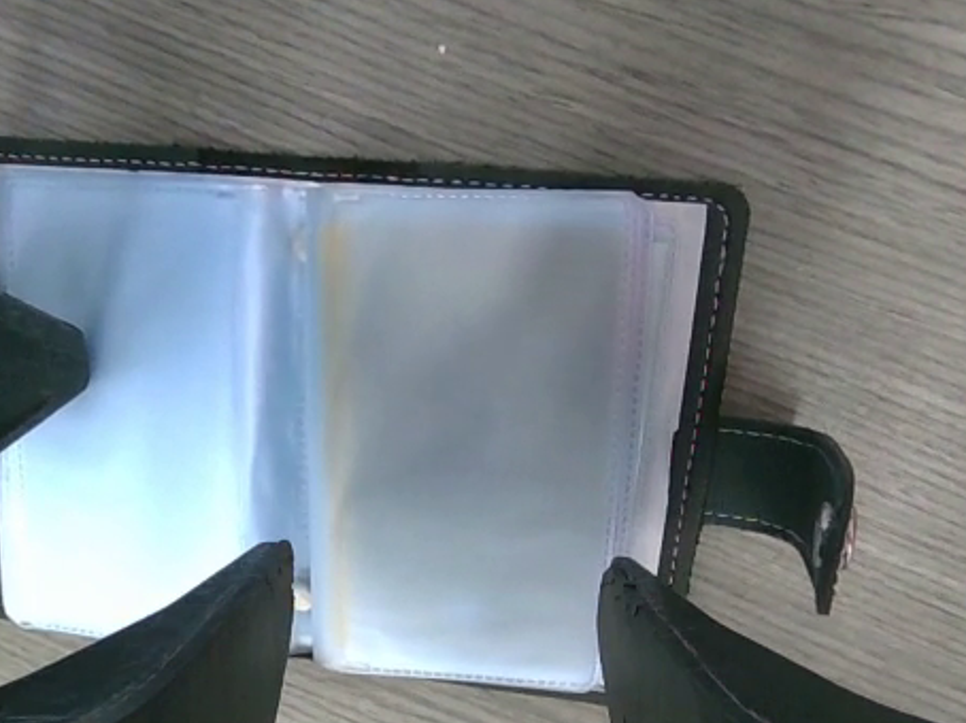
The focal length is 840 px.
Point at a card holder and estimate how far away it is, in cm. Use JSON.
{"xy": [422, 379], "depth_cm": 15.4}
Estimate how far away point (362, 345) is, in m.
0.155
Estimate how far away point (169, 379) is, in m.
0.165
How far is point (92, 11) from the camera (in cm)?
15.4
